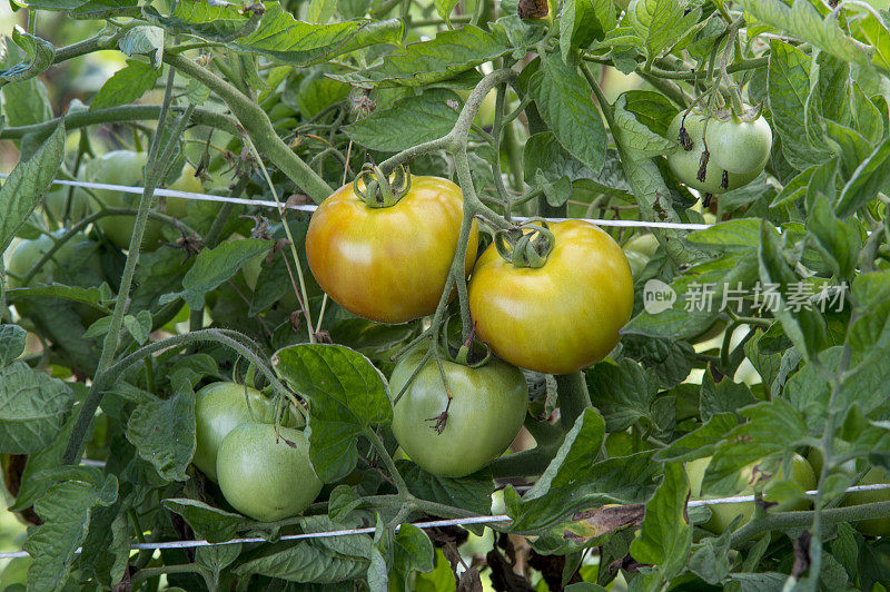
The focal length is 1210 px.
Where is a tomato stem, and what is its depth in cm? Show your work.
Location: (128, 276)
Opposite edges: (75, 463), (171, 69)
Span in the image = sqrt((171 - 75)^2 + (463 - 69)^2) = 406 px
True span ≈ 20.9 cm
Distance from the camera = focal length * true span / span in the image = 1210 * 20.9 / 406 = 62.3 cm
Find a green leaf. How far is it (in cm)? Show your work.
Location: (432, 60)
Opposite edges: (334, 78), (501, 42)
Span in the image = sqrt((501 - 334)^2 + (78 - 42)^2) = 171 px
True span ≈ 8.5 cm
Distance from the camera = focal length * true span / span in the image = 1210 * 8.5 / 171 = 60.1 cm
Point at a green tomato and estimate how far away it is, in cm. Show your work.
Location: (466, 413)
Opposite edges: (393, 420), (527, 405)
Span in the image = sqrt((527 - 393)^2 + (420 - 405)^2) = 135 px
True span ≈ 6.4 cm
Distance from the camera = focal length * true span / span in the image = 1210 * 6.4 / 135 = 57.4 cm
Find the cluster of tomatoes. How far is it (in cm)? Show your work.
Location: (497, 302)
Opposite edges: (310, 226), (580, 368)
Span in the image = sqrt((580 - 310)^2 + (368 - 226)^2) = 305 px
True span ≈ 14.2 cm
Distance from the camera = focal length * true span / span in the image = 1210 * 14.2 / 305 = 56.3 cm
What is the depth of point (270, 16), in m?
0.529
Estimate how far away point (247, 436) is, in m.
0.583
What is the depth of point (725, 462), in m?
0.469
